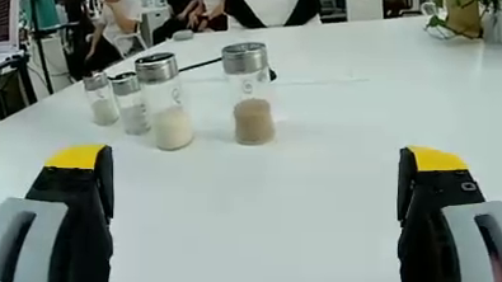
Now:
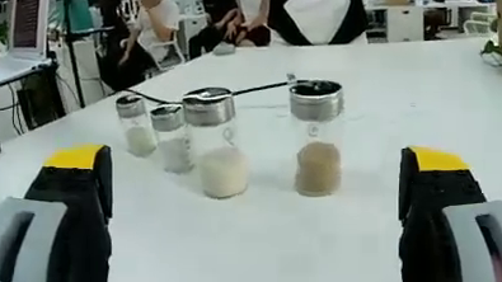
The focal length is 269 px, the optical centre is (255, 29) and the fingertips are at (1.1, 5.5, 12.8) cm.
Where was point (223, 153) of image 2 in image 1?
[171, 111]
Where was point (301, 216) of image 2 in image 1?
[240, 161]
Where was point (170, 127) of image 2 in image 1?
[127, 91]
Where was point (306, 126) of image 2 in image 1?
[240, 83]
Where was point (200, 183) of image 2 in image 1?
[154, 140]
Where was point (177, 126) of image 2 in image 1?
[133, 90]
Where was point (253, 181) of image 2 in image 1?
[200, 135]
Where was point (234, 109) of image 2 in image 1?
[177, 68]
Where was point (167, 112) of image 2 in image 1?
[123, 77]
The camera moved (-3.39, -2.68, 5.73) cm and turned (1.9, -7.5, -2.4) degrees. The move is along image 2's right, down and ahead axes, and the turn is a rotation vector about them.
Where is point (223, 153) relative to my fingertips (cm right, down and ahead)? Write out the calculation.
Match in image 1: (171, 111)
Lens distortion: too large to triangulate
Estimated depth ≈ 25.1 cm
Right of the camera ≈ -3.3 cm
Down from the camera ≈ 12.6 cm
Offset = (right, down, depth) − fingertips = (-3.3, 12.6, 25.1) − (1.1, 5.5, 12.8) = (-4.4, 7.1, 12.3) cm
Between the fingers? no
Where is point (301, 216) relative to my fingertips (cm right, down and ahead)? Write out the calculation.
Match in image 1: (240, 161)
Lens distortion: too large to triangulate
Estimated depth ≈ 21.8 cm
Right of the camera ≈ 4.6 cm
Down from the camera ≈ 18.8 cm
Offset = (right, down, depth) − fingertips = (4.6, 18.8, 21.8) − (1.1, 5.5, 12.8) = (3.5, 13.3, 9.0) cm
Between the fingers? no
